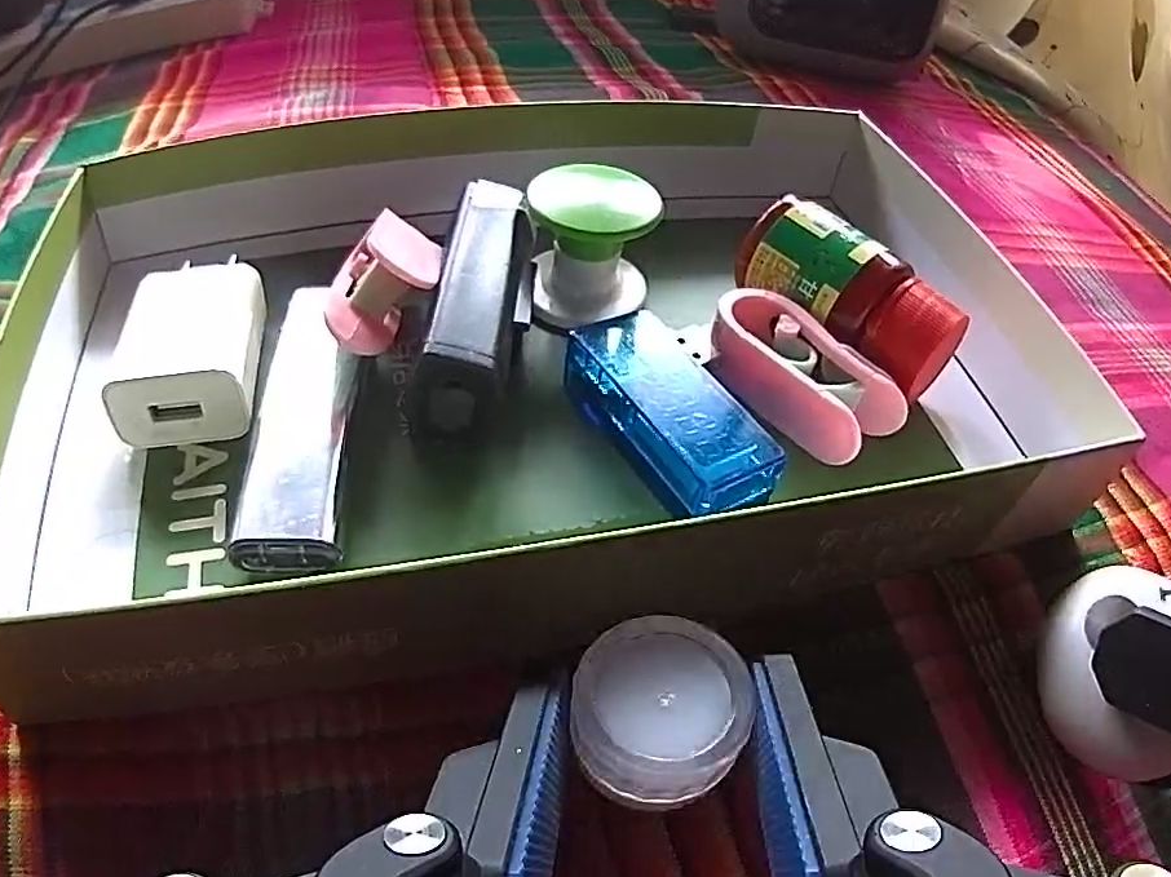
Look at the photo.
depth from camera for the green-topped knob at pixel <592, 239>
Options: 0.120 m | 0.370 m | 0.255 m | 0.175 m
0.175 m
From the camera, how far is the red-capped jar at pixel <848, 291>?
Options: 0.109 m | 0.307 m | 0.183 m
0.183 m
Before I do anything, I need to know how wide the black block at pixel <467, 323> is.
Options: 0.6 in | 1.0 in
0.6 in
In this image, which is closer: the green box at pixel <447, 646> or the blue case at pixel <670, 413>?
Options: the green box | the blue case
the green box
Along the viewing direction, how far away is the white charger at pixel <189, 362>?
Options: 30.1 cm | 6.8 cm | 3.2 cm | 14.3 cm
14.3 cm
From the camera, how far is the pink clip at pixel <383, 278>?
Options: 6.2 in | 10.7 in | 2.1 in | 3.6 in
6.2 in
